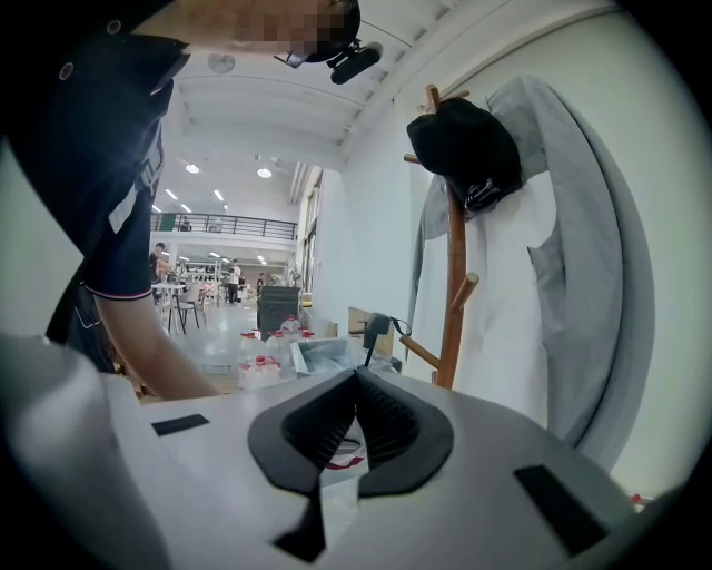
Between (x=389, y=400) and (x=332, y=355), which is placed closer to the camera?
(x=389, y=400)

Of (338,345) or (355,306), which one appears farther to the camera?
(355,306)

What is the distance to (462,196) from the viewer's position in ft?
0.731

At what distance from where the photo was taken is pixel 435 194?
15.65 inches

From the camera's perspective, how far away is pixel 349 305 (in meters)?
1.431

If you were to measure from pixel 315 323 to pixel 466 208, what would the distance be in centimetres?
187.9

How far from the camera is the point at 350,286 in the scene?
1430 mm

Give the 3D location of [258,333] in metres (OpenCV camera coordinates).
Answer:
(-0.954, 0.465, 1.449)

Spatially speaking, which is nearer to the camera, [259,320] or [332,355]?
[332,355]

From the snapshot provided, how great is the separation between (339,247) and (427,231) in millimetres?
1383

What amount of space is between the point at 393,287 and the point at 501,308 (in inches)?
28.78

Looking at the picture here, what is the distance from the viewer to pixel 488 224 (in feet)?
0.744

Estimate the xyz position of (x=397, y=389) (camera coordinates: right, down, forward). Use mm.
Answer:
(21, 54, 79)

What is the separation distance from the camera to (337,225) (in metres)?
1.877

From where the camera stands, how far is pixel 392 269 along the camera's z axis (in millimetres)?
937

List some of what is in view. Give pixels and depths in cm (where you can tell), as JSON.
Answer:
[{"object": "black cap", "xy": [466, 146], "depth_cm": 15.1}, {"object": "grey coat", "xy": [577, 257]}]

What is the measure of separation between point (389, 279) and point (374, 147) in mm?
1169

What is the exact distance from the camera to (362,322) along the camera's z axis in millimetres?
958
